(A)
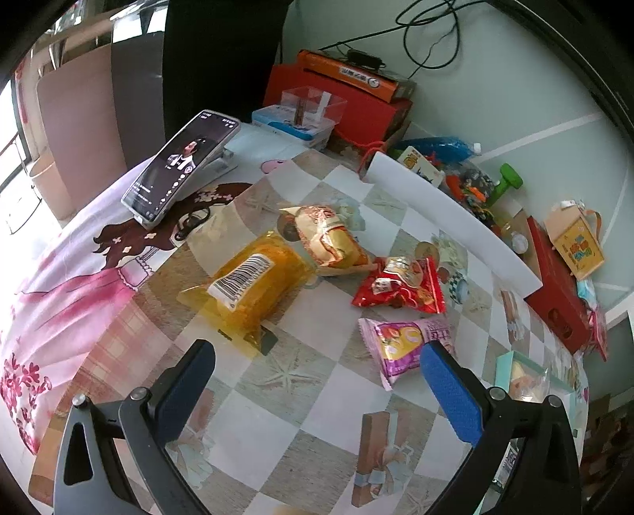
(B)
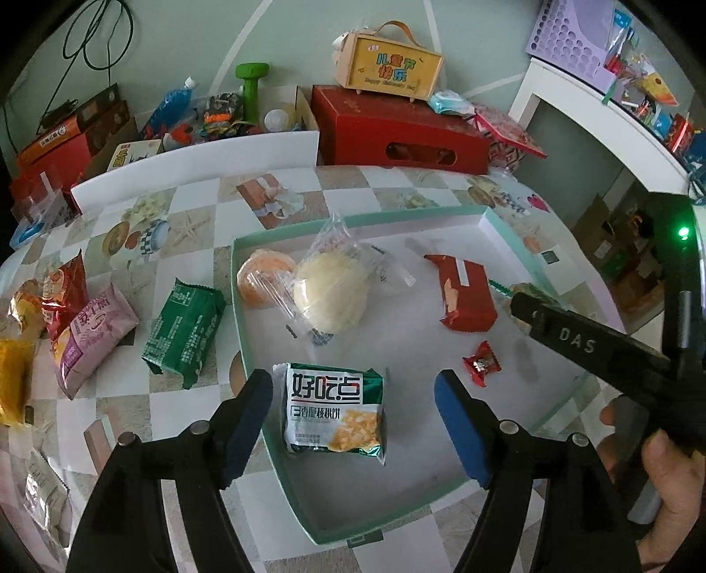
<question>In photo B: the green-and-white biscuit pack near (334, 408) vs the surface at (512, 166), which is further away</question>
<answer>surface at (512, 166)</answer>
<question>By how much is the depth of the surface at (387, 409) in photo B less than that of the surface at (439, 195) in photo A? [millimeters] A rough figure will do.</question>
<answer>163</answer>
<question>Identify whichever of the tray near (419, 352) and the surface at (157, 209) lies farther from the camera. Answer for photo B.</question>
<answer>surface at (157, 209)</answer>
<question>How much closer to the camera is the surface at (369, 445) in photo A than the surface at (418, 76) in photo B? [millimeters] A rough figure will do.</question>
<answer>248</answer>
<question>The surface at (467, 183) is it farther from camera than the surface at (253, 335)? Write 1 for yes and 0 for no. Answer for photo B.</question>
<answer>1</answer>
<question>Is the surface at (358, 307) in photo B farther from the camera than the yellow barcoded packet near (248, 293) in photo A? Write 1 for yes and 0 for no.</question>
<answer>1</answer>
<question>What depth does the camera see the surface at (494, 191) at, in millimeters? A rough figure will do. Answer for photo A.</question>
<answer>478</answer>
